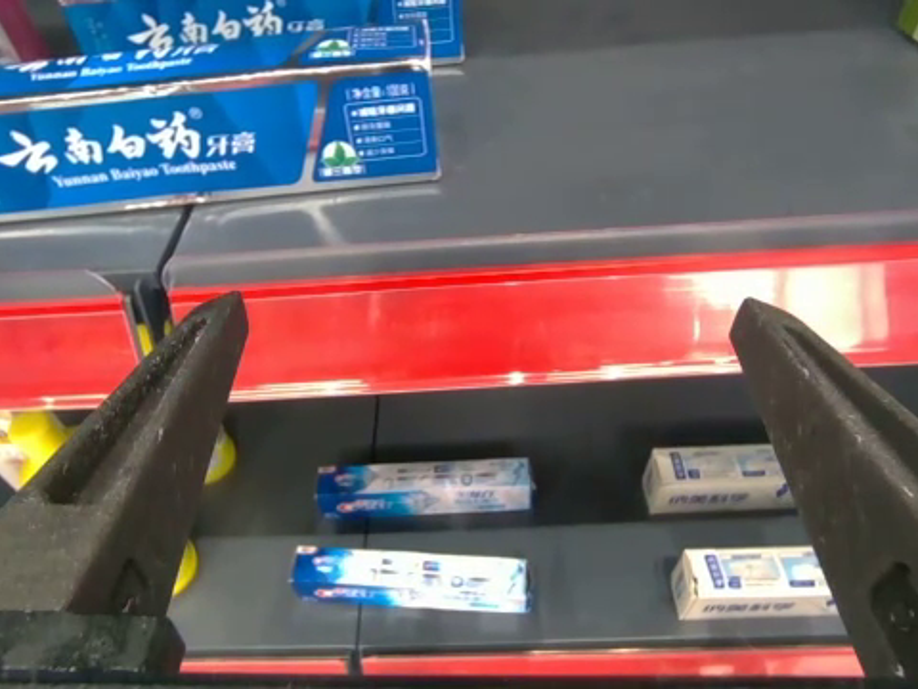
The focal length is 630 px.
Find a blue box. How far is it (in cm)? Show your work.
Position in the image: (415, 488)
Endpoints: (316, 493), (530, 484)
Apparent size = sqrt((530 - 316)^2 + (493 - 484)^2) = 214 px
Physical size: about 20.8 cm
Distance = focal length * physical size / apparent size = 630 * 20.8 / 214 = 61.2 cm
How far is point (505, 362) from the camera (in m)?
0.212
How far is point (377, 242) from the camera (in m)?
0.212
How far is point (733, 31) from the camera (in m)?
0.313
